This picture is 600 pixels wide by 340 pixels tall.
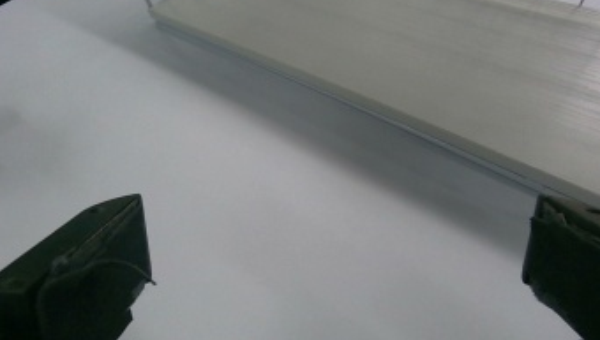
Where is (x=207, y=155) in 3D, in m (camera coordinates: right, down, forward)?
(-0.060, -0.009, 0.250)

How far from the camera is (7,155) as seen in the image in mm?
276

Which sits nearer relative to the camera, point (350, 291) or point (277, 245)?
point (350, 291)

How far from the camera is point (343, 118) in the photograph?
9.88 inches

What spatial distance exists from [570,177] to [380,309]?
11.5cm

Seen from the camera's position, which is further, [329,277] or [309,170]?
[309,170]

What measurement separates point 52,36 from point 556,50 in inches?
16.53

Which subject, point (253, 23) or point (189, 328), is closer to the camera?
point (189, 328)

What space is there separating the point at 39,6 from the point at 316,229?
40.2 cm

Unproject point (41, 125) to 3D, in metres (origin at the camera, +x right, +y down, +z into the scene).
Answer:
(-0.197, -0.033, 0.291)

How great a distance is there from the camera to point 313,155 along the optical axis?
23.7cm

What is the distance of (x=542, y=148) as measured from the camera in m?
0.199

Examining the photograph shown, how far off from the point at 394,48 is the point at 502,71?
0.228 ft

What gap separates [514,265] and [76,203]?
0.253 meters

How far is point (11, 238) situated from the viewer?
233 mm

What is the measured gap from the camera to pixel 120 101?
0.974 ft

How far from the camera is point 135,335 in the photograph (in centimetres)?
18.5

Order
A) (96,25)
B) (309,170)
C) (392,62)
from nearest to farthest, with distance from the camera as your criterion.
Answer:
(309,170) → (392,62) → (96,25)

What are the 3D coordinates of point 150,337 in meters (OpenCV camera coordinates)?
(-0.073, 0.082, 0.183)

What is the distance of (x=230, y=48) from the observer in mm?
299

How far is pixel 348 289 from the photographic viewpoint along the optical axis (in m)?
0.184

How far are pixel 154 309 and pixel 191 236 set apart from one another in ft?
0.139

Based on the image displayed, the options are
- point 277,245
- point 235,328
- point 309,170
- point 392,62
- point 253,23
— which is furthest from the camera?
point 253,23
